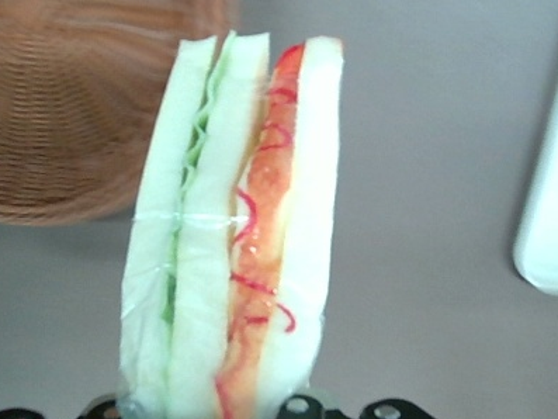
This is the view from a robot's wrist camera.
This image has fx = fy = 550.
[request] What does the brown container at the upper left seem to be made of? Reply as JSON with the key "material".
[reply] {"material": "woven wicker"}
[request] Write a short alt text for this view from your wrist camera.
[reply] Wrapped sandwich held above a grey surface
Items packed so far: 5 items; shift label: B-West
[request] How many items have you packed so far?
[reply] 5 items
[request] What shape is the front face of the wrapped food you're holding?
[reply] It is a long, narrow shape that's roughly rectangular.
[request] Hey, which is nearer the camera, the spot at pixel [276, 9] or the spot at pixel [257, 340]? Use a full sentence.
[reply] Of the spot at pixel [276, 9] and the spot at pixel [257, 340], the camera is closer to the spot at pixel [257, 340].
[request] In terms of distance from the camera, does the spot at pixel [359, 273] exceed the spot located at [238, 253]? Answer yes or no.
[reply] Yes.
